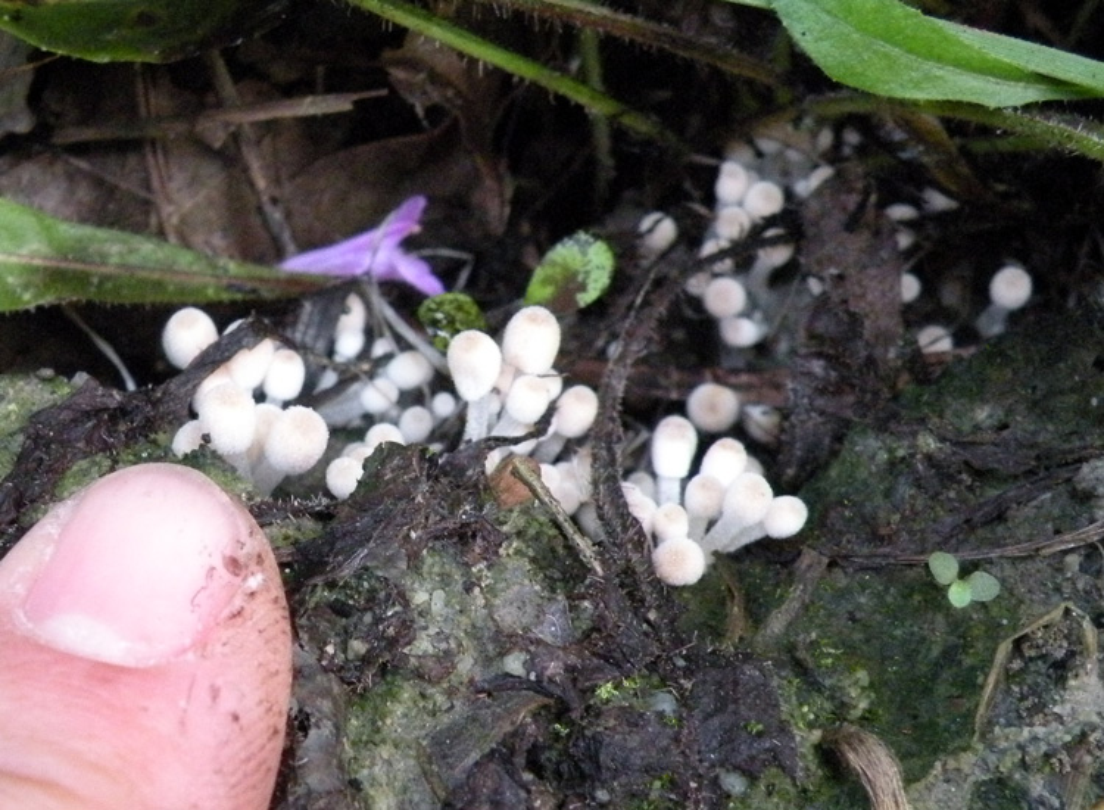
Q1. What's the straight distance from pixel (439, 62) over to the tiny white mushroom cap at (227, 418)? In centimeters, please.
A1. About 4.0 centimeters.

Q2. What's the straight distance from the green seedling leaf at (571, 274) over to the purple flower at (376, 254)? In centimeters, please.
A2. About 1.8 centimeters.

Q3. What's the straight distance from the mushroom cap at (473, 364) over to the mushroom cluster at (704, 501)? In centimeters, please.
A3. About 2.0 centimeters.

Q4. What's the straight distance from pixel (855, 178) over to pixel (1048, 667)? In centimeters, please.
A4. About 4.8 centimeters.

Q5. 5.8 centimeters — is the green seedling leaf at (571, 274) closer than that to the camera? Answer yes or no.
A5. no

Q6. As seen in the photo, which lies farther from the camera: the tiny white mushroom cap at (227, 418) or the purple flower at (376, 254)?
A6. Farther: the purple flower

